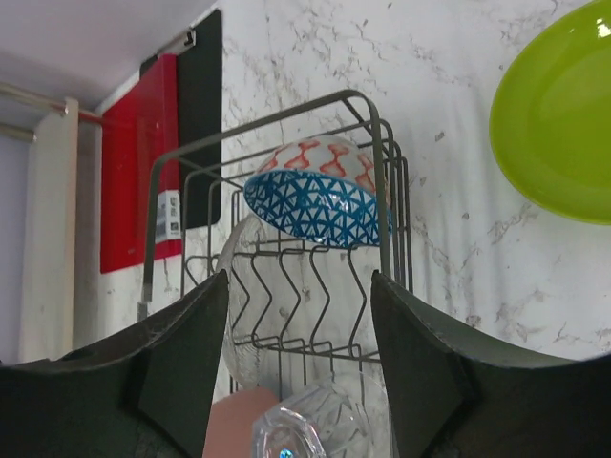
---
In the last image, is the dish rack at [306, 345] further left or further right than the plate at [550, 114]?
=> Left.
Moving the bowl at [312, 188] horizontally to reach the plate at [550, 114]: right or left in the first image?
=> Right.
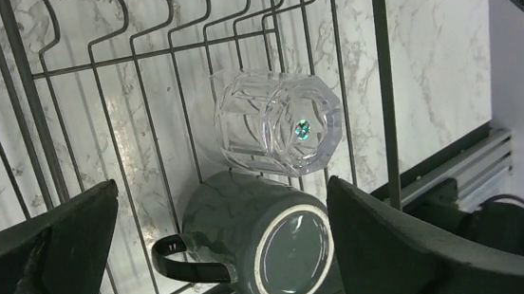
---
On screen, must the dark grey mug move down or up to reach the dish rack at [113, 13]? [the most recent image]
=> Up.
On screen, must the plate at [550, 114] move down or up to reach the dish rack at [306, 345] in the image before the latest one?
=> Down.
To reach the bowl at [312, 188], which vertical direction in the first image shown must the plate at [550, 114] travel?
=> Down.
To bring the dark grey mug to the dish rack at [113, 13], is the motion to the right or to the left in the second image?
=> Left.
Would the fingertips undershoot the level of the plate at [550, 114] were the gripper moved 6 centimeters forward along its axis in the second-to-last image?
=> Yes.
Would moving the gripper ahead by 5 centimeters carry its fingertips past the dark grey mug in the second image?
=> Yes.
